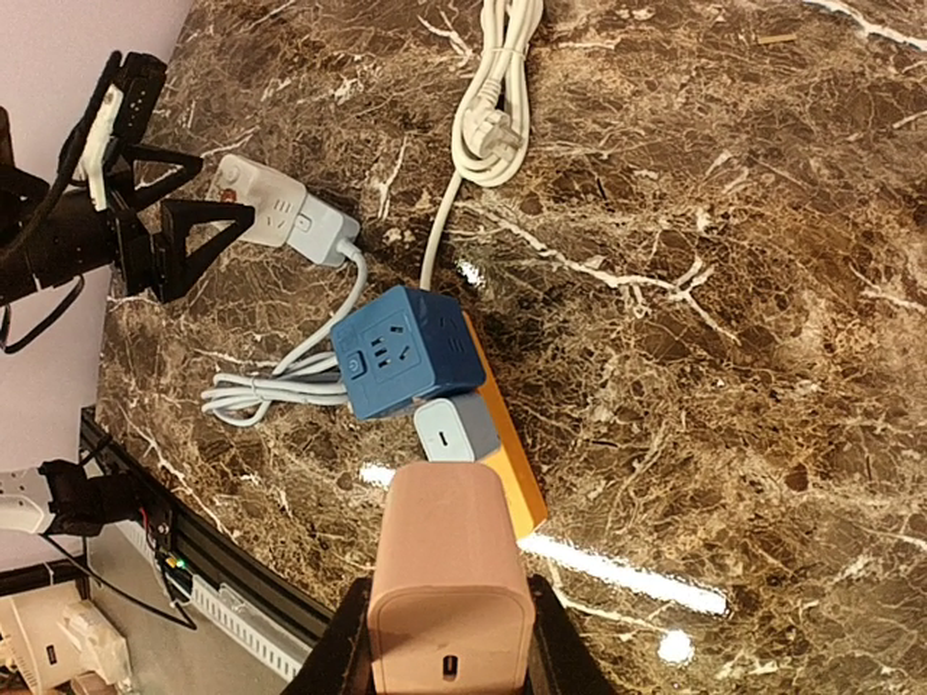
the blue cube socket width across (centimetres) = 7.8
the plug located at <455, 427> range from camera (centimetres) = 26.5
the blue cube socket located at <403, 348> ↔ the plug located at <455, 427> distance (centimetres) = 5.1
